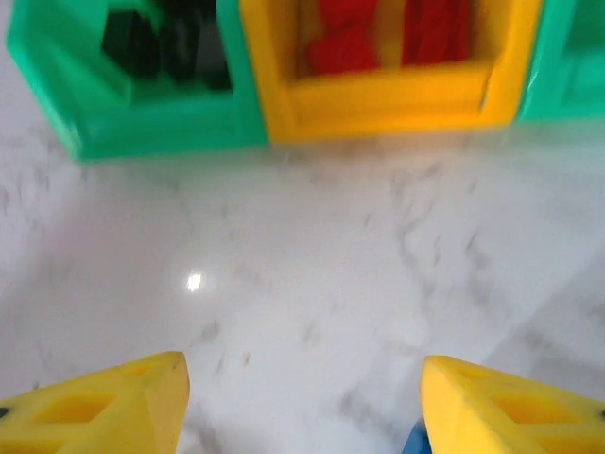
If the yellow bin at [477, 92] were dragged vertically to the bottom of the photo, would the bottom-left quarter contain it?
no
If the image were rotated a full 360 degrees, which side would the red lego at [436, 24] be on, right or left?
right
